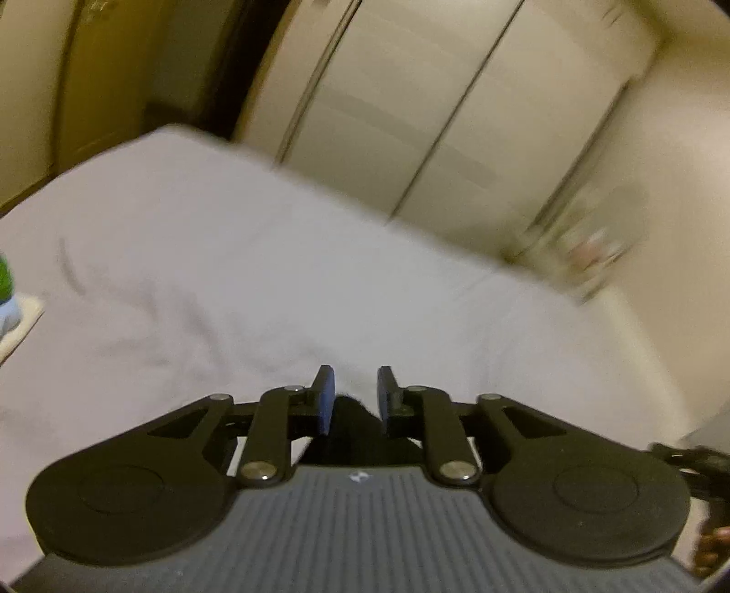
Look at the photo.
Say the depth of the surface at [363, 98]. Its depth is about 1696 mm.
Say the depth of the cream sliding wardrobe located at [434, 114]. Its depth is about 1715 mm.
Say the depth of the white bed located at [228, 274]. Its depth is about 634 mm.
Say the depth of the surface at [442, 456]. Its depth is about 65 mm.
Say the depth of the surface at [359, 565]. Its depth is about 38 mm.
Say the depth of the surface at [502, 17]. Its depth is about 1292 mm.
